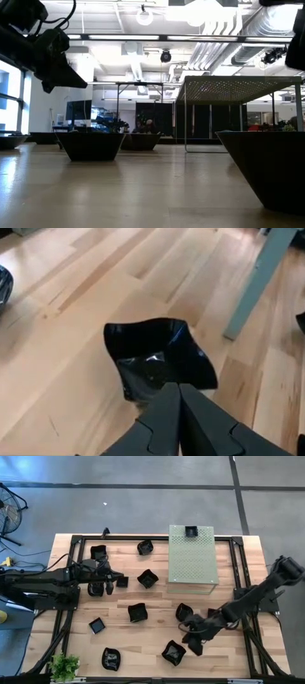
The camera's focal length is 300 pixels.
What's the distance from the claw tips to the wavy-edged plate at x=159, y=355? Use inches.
7.8

